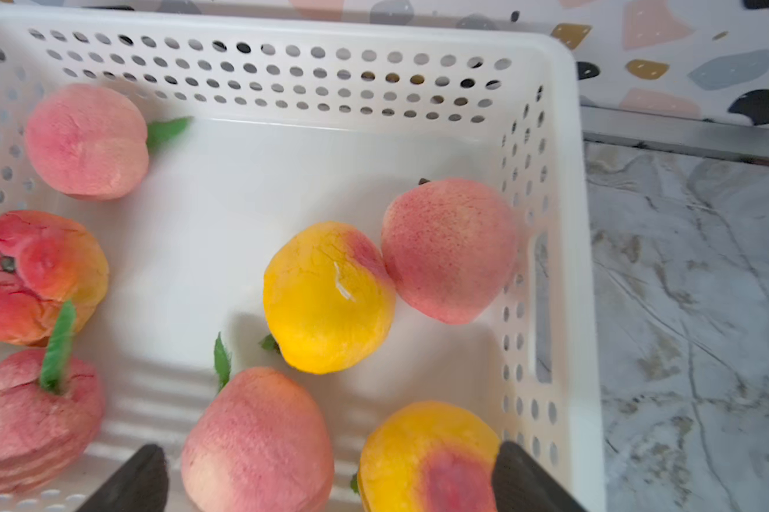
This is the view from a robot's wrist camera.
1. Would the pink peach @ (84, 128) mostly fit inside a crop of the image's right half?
no
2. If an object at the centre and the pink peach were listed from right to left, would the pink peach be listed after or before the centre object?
after
